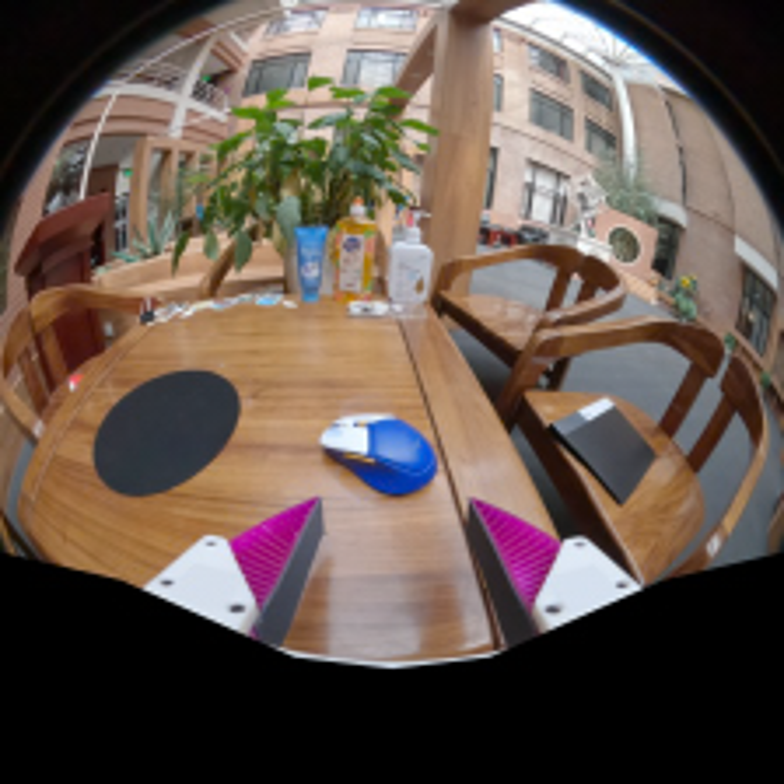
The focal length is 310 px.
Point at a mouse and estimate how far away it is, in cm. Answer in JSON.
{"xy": [390, 456], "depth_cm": 24.2}
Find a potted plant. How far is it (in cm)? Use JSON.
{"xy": [274, 180], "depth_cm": 76.3}
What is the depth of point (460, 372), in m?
0.420
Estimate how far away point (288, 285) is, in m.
1.021
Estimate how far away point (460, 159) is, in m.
1.268
